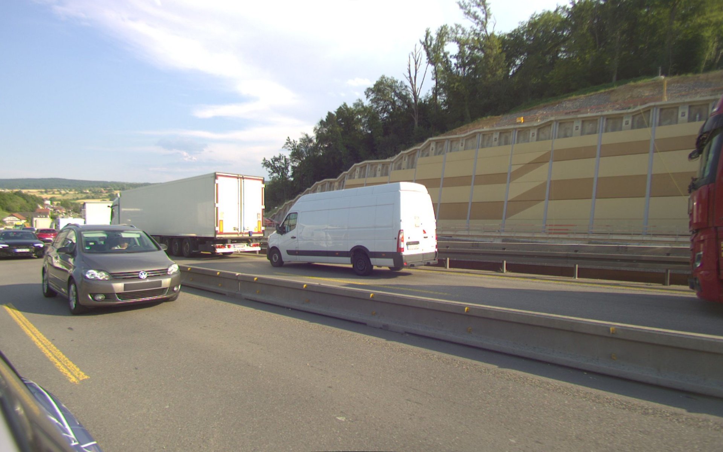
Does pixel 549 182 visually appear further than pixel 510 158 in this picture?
No

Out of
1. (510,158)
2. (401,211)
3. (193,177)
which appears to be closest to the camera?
(401,211)

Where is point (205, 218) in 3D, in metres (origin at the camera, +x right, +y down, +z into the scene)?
(-7.05, -0.27, 17.58)

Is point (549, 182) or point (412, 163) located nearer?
point (549, 182)

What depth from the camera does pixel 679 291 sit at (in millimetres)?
8300

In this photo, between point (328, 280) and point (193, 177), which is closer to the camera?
point (328, 280)

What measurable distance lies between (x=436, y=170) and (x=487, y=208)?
10188 millimetres

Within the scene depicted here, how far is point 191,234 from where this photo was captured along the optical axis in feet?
60.7

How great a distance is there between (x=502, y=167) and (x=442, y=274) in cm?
4353

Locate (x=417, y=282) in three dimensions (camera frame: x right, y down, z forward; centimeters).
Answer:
(165, 151, 1013)

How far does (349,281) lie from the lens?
10527 mm

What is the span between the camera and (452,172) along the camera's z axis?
2186 inches

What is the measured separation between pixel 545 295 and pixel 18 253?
78.3 feet

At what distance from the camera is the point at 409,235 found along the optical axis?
10617 millimetres

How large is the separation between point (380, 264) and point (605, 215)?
42.1m

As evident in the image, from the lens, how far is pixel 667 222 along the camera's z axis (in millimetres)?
39125

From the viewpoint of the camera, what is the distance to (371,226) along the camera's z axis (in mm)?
11108

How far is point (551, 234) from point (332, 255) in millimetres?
37602

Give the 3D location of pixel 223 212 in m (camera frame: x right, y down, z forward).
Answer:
(-6.08, -0.54, 17.29)

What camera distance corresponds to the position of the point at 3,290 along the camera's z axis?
930cm

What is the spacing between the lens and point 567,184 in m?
45.4

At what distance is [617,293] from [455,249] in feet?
16.4

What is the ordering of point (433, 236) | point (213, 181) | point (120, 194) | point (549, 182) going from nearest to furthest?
point (433, 236)
point (213, 181)
point (120, 194)
point (549, 182)
